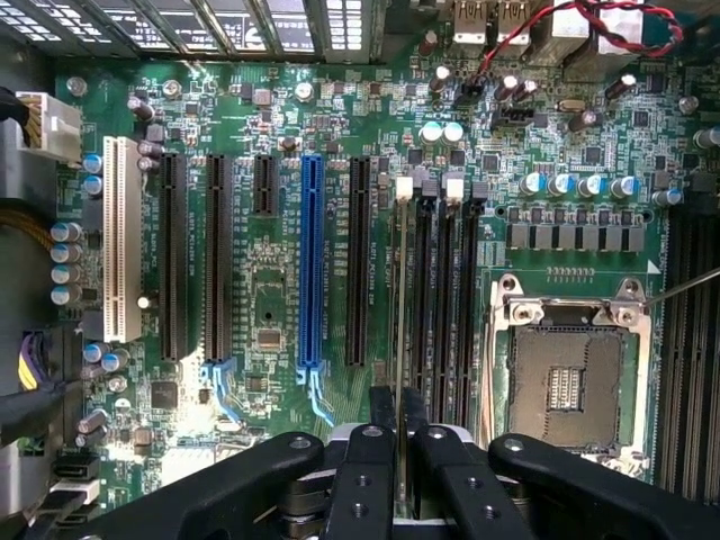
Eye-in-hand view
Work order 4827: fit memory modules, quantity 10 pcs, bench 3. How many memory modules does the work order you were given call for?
The work order calls for 10 memory modules.
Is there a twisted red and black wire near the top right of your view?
Yes, there is a red and black wire near the top right.
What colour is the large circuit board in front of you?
The circuit board is green.
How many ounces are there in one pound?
16 ounces
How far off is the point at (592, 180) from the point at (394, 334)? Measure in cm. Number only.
10.7
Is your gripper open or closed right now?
My gripper is closed around a thin object.
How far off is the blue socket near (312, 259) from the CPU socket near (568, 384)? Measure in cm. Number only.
12.8
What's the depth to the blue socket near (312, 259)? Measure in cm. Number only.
19.1
